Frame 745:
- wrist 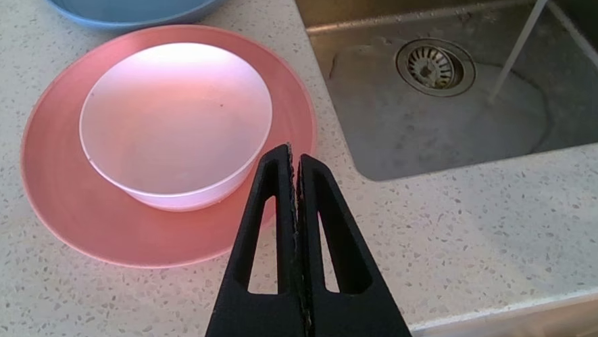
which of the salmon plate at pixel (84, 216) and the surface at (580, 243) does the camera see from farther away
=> surface at (580, 243)
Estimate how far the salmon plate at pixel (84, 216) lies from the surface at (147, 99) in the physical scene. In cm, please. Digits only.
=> 9.6
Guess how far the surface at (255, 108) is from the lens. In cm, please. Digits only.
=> 29.5
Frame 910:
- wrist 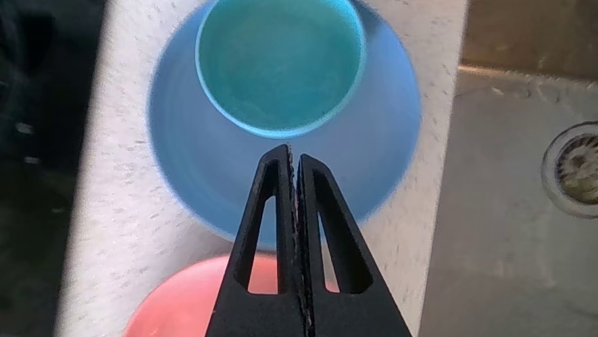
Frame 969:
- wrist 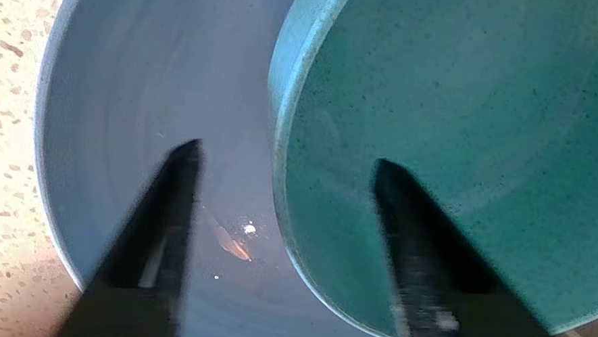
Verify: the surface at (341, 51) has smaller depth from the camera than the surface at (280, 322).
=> Yes.
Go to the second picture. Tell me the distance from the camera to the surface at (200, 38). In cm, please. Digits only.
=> 28.9
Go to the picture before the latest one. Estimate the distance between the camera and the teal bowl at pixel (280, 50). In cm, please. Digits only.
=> 33.0
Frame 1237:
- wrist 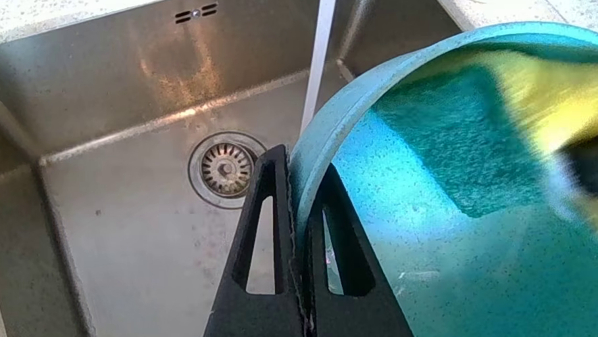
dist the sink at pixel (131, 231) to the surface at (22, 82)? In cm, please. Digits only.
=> 21.8
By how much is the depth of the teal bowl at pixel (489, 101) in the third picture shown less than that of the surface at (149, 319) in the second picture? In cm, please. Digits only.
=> 15.6
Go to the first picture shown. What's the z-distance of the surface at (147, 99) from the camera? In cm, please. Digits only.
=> 31.3
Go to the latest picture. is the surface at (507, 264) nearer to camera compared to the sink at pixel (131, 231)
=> Yes.
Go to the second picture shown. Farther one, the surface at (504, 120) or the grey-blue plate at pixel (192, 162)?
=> surface at (504, 120)
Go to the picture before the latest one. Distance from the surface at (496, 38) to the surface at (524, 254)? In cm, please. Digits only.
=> 6.8
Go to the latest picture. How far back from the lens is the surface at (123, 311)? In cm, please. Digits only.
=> 50.0
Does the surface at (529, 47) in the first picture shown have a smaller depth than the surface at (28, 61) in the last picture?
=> No.
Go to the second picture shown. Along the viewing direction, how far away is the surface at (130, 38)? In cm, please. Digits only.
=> 34.3
